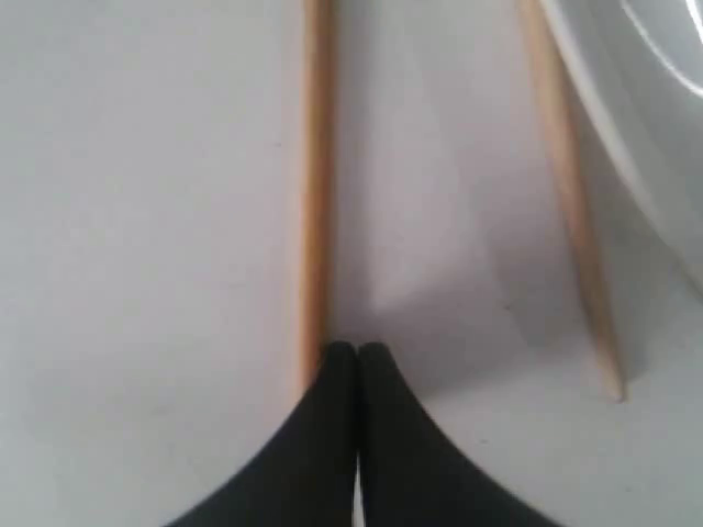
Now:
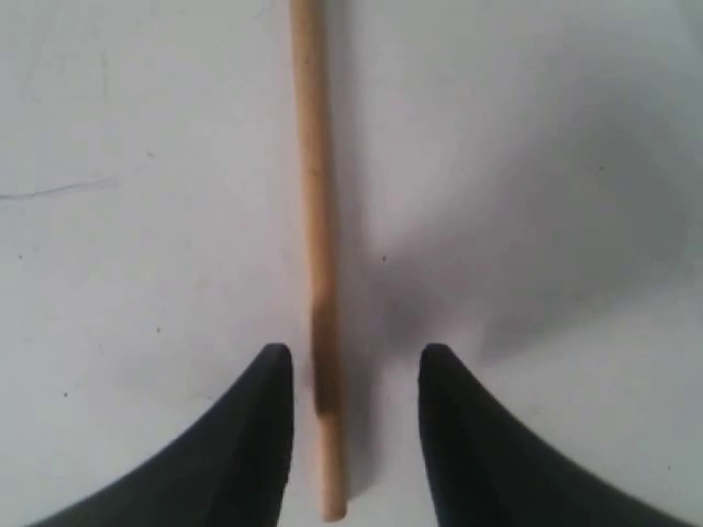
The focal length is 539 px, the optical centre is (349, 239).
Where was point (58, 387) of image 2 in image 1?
out of view
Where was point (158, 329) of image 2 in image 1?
out of view
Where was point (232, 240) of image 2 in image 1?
out of view
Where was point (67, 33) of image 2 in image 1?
out of view
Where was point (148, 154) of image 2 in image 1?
out of view
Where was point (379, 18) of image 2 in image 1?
out of view
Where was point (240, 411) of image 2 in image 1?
on the gripper
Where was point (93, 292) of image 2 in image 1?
out of view
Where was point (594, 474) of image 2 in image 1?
on the gripper
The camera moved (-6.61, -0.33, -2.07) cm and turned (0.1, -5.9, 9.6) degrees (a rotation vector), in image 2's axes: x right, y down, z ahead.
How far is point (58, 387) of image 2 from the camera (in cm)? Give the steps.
Match in image 1: out of view, so can't triangulate
Depth ≈ 12.7 cm
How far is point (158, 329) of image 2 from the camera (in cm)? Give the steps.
Match in image 1: out of view, so can't triangulate
Depth ≈ 12.9 cm
